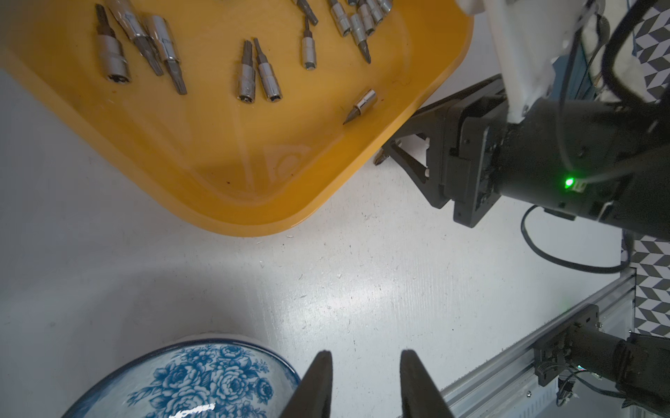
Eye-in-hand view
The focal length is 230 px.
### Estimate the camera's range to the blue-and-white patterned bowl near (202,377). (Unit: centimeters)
15.8 cm

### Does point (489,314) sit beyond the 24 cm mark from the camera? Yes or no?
Yes

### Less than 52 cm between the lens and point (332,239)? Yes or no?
Yes

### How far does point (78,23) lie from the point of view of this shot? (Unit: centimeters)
13.1 cm

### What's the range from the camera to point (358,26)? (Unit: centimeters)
20.2 cm

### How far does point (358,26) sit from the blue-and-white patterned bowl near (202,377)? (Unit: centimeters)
28.1 cm

